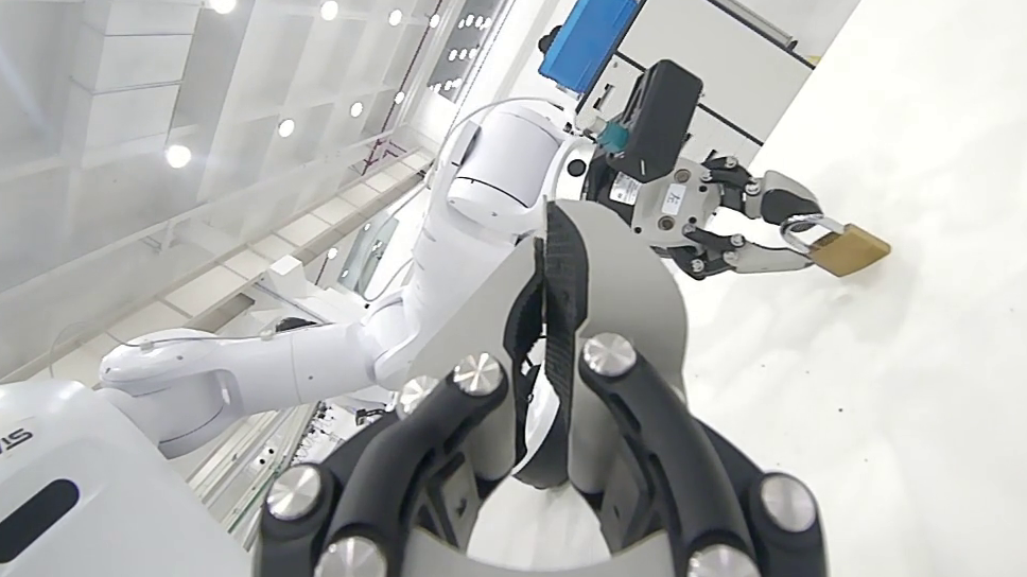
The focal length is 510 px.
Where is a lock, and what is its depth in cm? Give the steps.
Position in the image: (843, 249)
Endpoints: (789, 218), (871, 264)
Size in the image = √((871 - 789)² + (264 - 218)²) = 94 px
Real size ≈ 6.5 cm
Distance from the camera = focal length × real size / size in the image = 510 × 6.5 / 94 = 35.3 cm
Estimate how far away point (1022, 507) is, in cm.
18.6
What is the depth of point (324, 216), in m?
6.467
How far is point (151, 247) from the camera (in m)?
4.526
